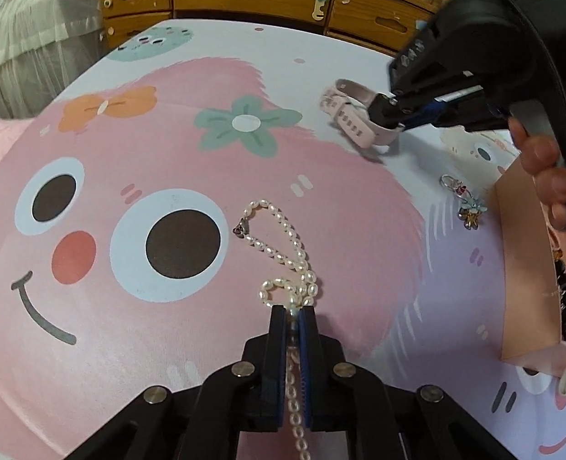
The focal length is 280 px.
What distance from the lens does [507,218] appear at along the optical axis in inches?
6.86

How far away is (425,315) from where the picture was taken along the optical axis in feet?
0.447

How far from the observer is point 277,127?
0.649 feet

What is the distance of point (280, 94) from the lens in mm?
223

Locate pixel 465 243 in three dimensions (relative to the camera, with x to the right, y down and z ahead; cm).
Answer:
(12.7, 0.8, 16.6)

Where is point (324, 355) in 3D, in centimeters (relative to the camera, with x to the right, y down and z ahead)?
(1.3, 4.1, 8.4)

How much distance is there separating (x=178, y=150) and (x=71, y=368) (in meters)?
0.149

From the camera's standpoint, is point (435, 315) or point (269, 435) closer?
point (269, 435)

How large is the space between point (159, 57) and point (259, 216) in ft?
0.802

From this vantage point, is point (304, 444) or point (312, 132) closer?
point (304, 444)

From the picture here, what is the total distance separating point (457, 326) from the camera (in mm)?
134

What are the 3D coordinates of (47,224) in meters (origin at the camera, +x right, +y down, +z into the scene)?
(-0.155, -0.006, 0.137)

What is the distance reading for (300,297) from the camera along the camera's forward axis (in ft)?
0.441

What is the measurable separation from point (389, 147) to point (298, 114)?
0.251 feet

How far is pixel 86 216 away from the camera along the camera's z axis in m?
0.144

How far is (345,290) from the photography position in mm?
140

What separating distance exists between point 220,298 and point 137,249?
54 mm

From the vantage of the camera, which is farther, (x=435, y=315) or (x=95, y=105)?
(x=95, y=105)

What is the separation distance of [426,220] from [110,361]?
203 mm

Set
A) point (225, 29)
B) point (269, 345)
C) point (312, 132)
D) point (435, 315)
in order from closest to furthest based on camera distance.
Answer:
point (269, 345) < point (435, 315) < point (312, 132) < point (225, 29)

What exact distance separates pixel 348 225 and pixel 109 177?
158 mm

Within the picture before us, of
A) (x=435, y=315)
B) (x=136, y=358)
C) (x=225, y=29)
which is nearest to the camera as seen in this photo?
(x=136, y=358)

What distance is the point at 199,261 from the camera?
13.8cm
